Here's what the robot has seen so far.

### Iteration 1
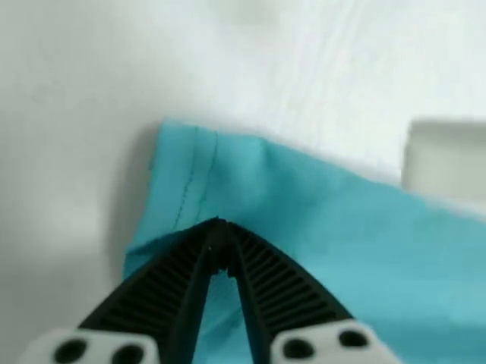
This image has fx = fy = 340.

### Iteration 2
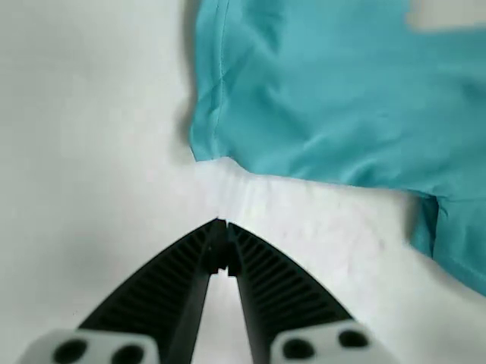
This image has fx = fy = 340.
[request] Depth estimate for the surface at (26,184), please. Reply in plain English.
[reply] 27.9 cm or so.
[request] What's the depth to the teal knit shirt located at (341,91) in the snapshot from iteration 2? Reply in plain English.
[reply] Maybe 25.1 cm.
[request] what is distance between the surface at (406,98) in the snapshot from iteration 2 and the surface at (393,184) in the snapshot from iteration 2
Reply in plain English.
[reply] Just about 6.3 cm.
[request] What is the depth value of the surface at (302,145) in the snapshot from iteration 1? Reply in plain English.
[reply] I'd say 12.9 cm.
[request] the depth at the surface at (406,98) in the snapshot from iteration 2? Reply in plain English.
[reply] Depth: 24.9 cm.
